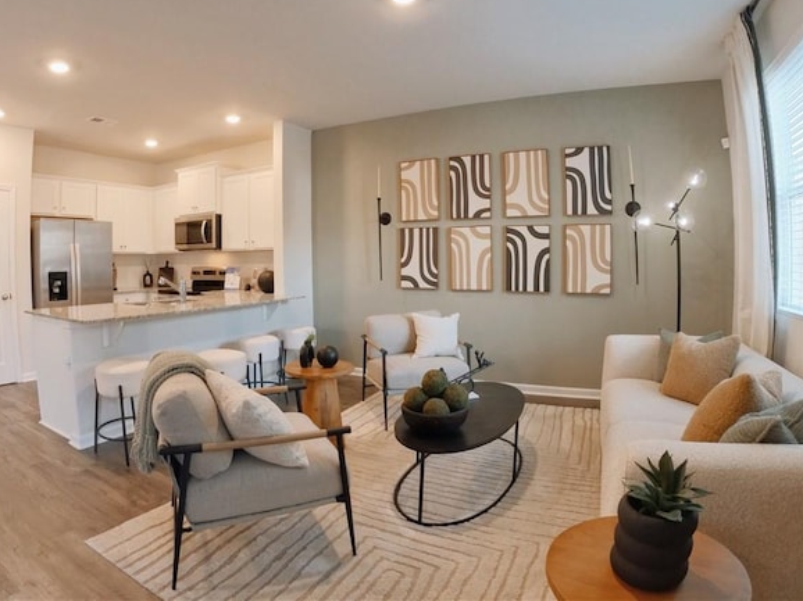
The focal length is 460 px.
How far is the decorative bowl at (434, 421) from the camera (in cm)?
232.0
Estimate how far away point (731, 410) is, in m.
1.69
